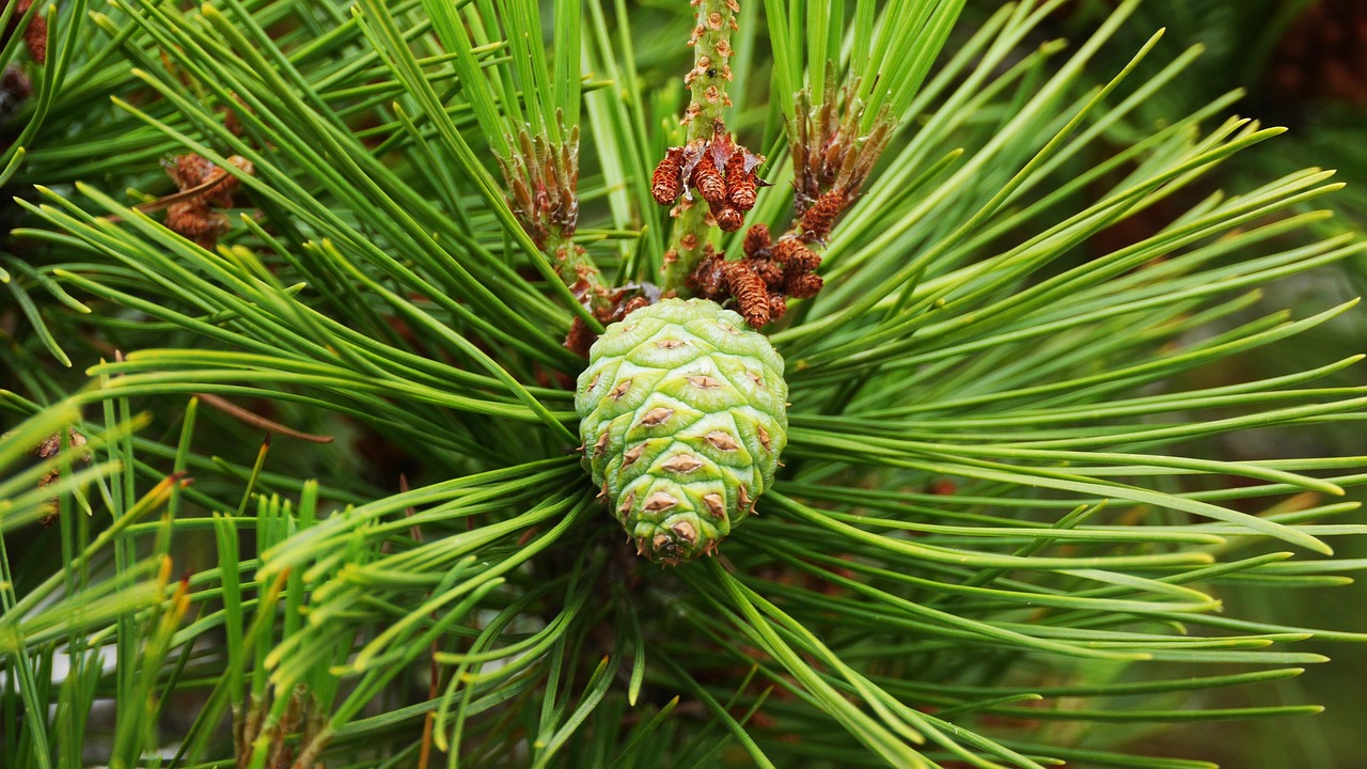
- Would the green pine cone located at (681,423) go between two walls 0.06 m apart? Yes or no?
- Yes
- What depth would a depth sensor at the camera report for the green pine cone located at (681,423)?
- 0.282 m
